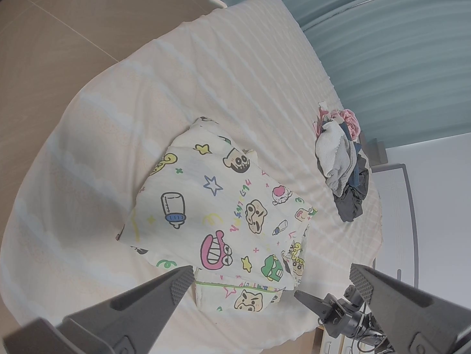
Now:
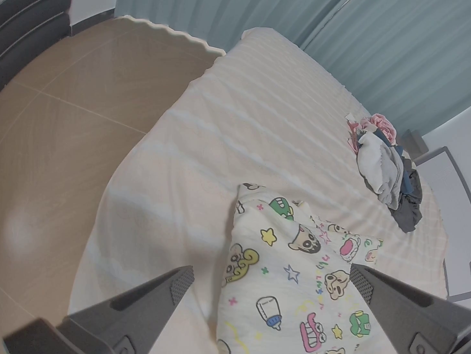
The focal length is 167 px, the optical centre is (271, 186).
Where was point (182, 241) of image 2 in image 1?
[135, 150]
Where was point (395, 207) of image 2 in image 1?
[339, 195]
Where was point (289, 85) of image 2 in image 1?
[275, 54]
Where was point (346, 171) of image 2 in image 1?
[302, 146]
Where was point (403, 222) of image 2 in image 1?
[343, 211]
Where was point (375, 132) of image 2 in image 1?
[341, 124]
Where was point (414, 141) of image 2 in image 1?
[377, 151]
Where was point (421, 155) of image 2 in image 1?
[379, 165]
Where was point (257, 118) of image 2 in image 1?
[234, 71]
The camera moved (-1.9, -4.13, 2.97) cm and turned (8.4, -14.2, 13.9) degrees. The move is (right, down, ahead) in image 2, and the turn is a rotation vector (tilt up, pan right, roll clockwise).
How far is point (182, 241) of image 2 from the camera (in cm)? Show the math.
Match in image 1: (135, 150)
Lens distortion: too large to triangulate
Depth: about 16.4 cm
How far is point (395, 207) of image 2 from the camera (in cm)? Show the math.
Match in image 1: (339, 195)
Lens distortion: too large to triangulate
Depth: about 52.0 cm
